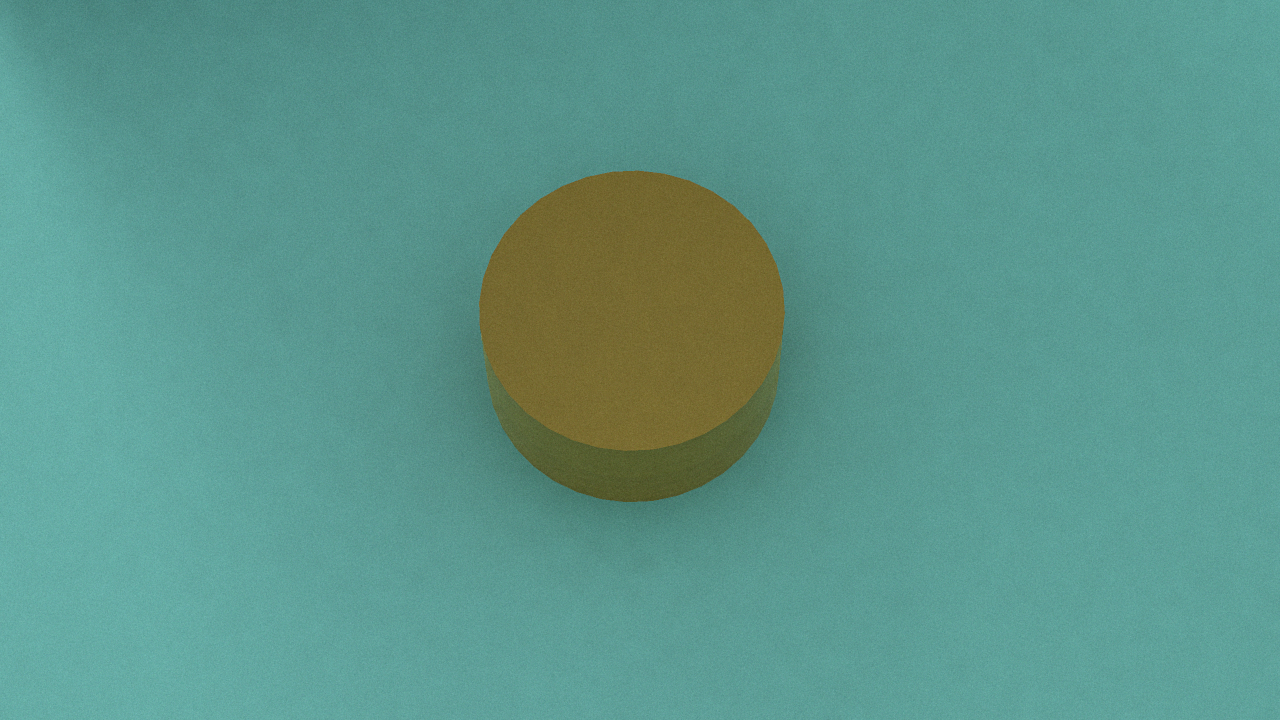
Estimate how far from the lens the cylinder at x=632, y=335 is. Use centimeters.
Depth: 40.8 cm.

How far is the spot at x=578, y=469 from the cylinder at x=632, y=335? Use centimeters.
I'd say 2.1 cm.

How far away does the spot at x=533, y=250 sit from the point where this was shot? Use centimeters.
The spot at x=533, y=250 sits about 41.3 cm away.

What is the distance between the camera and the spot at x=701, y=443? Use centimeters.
I'd estimate 40.6 cm.

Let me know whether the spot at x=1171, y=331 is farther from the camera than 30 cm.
yes

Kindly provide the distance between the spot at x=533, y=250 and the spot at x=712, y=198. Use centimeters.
I'd say 2.7 cm.

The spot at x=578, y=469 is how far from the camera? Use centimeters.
I'd estimate 41.3 cm.

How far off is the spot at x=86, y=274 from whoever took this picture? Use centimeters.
It's 43.6 cm away.

